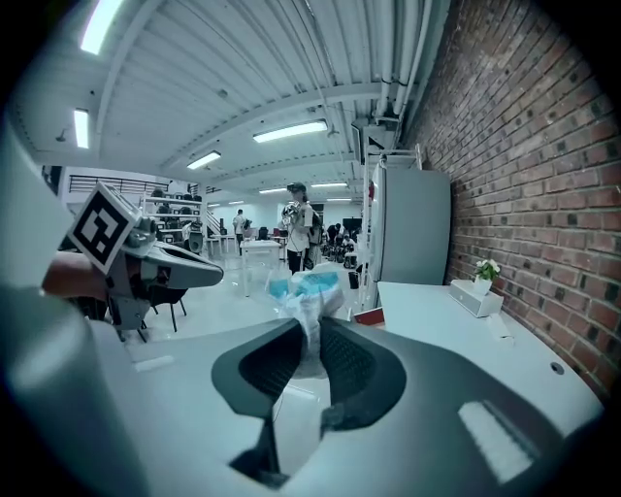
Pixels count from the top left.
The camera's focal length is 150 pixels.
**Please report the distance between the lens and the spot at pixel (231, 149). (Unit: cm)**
273.3

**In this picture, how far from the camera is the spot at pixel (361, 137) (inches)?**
79.1

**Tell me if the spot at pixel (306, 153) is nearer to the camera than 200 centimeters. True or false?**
false

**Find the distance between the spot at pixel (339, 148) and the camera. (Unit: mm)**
2953

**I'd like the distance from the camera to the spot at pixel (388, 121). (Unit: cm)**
151.8

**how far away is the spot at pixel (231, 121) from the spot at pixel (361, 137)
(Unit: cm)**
218.4

